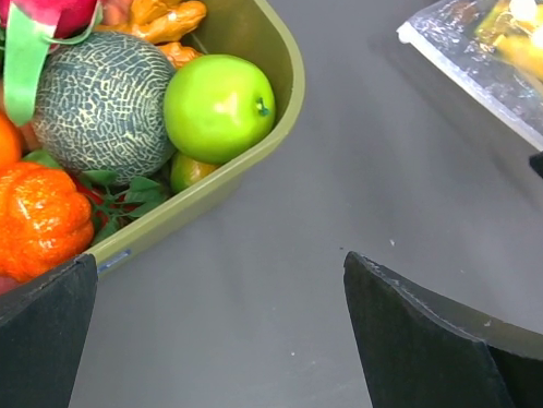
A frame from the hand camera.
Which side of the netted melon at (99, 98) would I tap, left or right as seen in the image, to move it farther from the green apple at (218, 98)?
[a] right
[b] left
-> [a]
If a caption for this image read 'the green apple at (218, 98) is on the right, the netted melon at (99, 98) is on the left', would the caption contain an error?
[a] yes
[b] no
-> [b]
